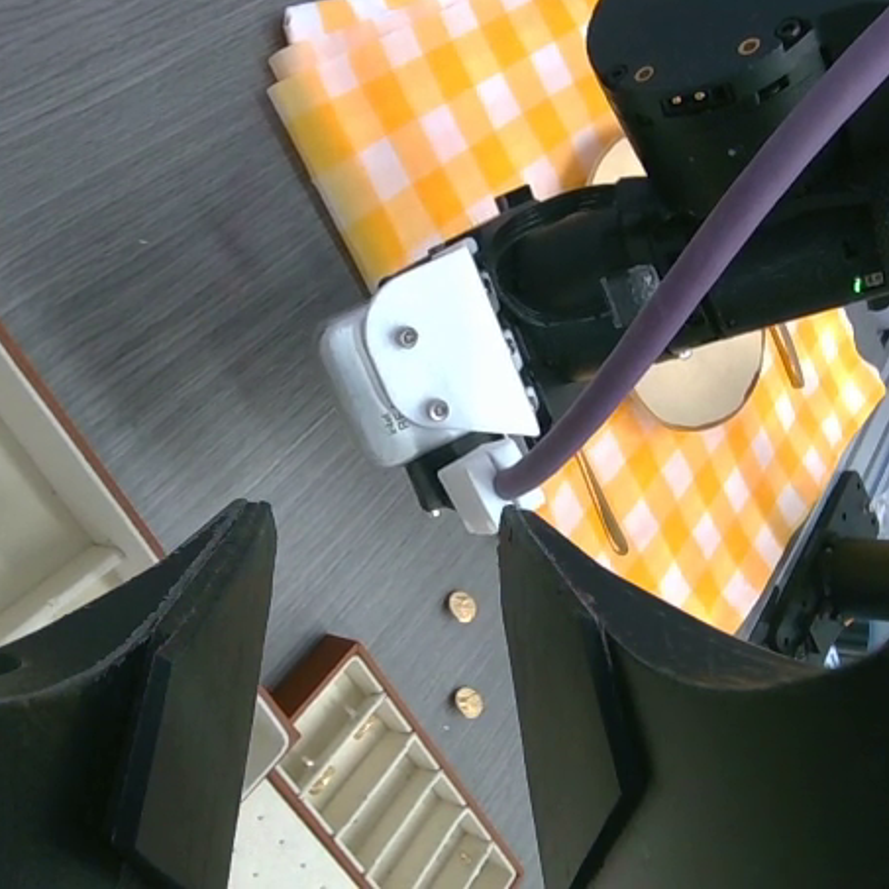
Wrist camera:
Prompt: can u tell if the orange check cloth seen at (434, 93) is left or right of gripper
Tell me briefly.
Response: Right!

